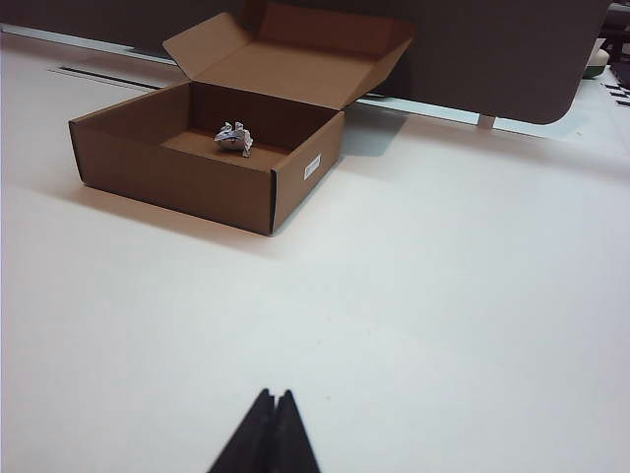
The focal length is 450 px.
How much greater is the camera distance to the spot at (159, 58) than to the spot at (66, 348)? 57.8 centimetres more distance.
I need to know: is the paper box at (178, 177) over 30 centimetres from the camera? True or false? True
Say how far the spot at (66, 348) is from the paper box at (178, 177). Roughly 16.8 centimetres in a straight line.
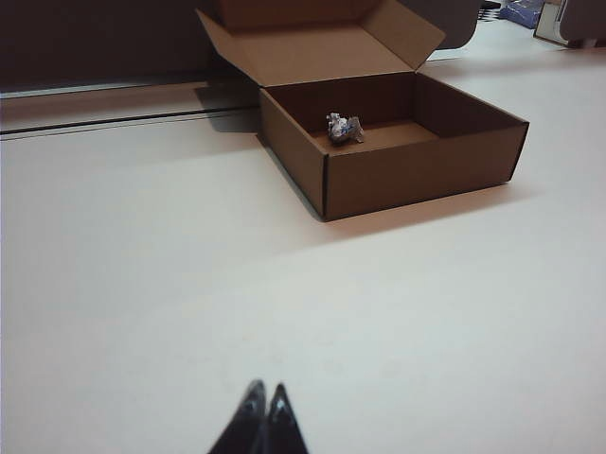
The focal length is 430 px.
How much greater is the camera distance to the bare white table at (143, 313) than to the spot at (348, 381)? 4.0 centimetres more distance.
I need to know: is the paper box at (417, 174) over 60 centimetres from the camera? True or false? False
Say how far the paper box at (417, 174) is from the bare white table at (143, 313). Roughly 24.7 centimetres in a straight line.
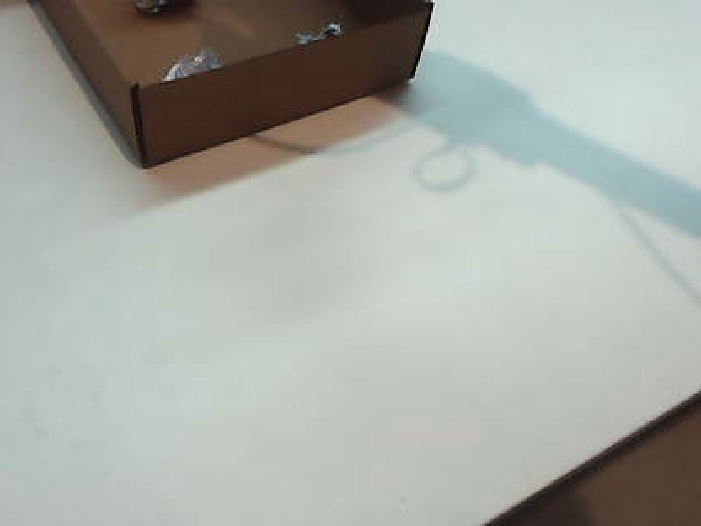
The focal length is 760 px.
How much greater is the camera distance to the spot at (224, 36) than to the table at (256, 331)? 12.8 centimetres more distance.
I need to know: is the spot at (358, 63) over 100 centimetres from the camera? True or false? False
Say how far the spot at (590, 71) is from the table at (256, 331). Roughly 34.7 centimetres in a straight line.
